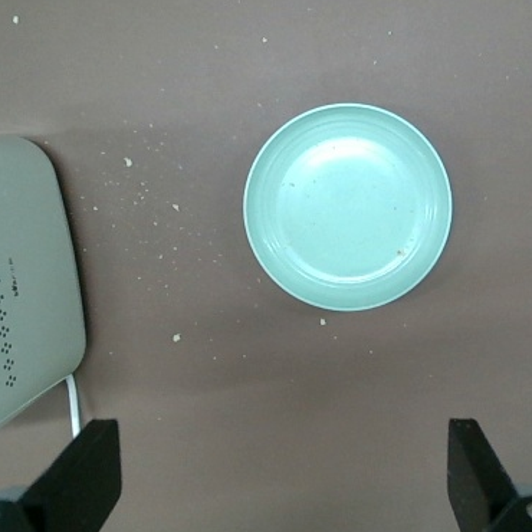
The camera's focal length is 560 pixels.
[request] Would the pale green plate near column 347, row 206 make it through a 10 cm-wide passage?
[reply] no
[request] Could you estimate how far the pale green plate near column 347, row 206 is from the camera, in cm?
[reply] 54.3 cm
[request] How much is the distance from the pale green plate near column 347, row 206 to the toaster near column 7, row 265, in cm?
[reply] 29.7 cm
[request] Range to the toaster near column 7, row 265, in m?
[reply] 0.438 m
